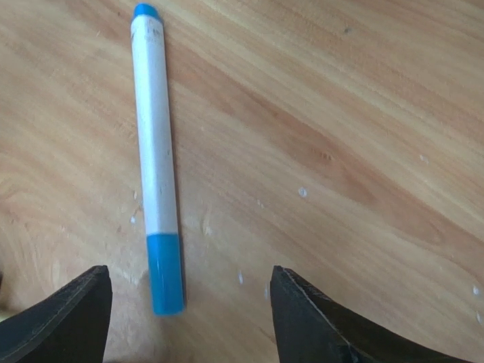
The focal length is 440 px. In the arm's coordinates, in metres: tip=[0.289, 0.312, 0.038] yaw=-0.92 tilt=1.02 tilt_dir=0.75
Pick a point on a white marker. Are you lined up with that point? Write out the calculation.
White marker: at (146, 26)
Where the gripper would land, going straight down: (199, 280)
Offset right in the picture ≈ -0.017 m
Offset up in the picture ≈ 0.098 m
Picture right, in the arm's axes = (cos(yaw), sin(yaw)) = (cos(-0.92), sin(-0.92)) = (0.606, -0.796)
Picture up, in the arm's axes = (-sin(yaw), cos(yaw)) = (0.796, 0.606)
Move = offset right × picture right + offset up × picture up = -0.017 × (0.606, -0.796) + 0.098 × (0.796, 0.606) = (0.068, 0.073) m
Target = tip + move = (0.289, 0.312) + (0.068, 0.073) = (0.357, 0.385) m
Length of the move = √(0.068² + 0.073²) = 0.100 m
Lined up (within 0.02 m)? 0.100 ≥ 0.02, so no
